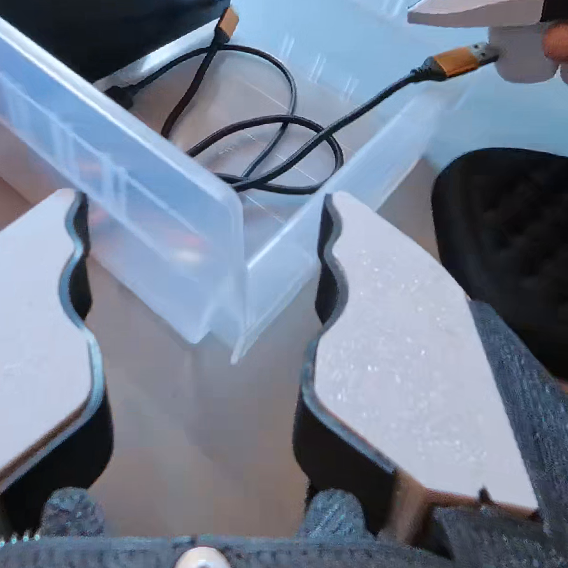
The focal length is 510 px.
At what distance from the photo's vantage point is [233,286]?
148 mm

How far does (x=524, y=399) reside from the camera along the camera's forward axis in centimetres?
8.1

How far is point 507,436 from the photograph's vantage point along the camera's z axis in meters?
0.08

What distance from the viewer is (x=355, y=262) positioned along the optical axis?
0.338ft

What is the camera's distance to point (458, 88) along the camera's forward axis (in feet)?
0.82

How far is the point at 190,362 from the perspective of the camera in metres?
0.20

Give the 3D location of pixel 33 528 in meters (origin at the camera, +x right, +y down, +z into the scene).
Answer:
(-0.034, 0.032, 0.068)

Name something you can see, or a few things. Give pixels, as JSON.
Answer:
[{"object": "clear plastic bin", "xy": [58, 102]}]

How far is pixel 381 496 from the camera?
0.234 feet

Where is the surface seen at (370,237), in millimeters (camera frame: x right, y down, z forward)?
(17, -11, 110)

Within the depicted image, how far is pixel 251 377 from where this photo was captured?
0.20 meters
